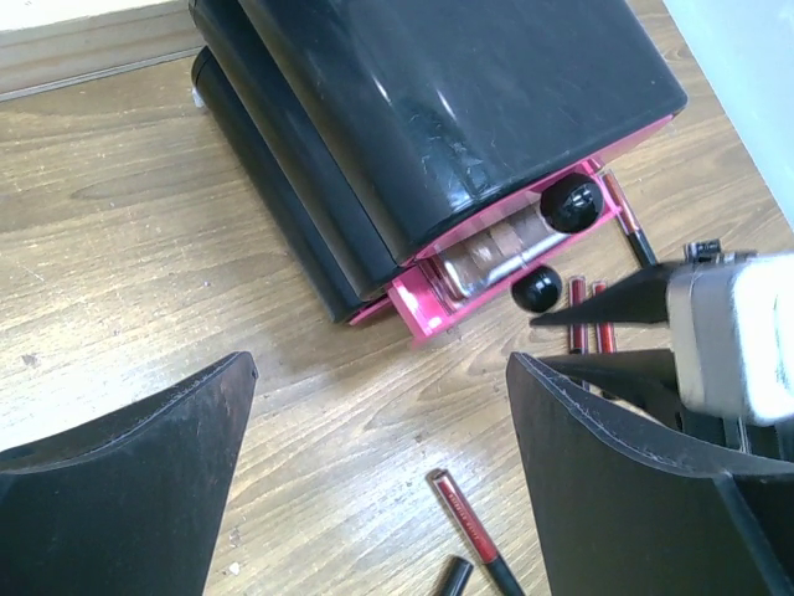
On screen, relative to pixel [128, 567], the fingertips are higher.
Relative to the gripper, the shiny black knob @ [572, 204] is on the right.
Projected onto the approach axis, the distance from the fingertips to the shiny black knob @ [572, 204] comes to 11 cm.
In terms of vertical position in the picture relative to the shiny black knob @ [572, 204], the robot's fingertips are further down.
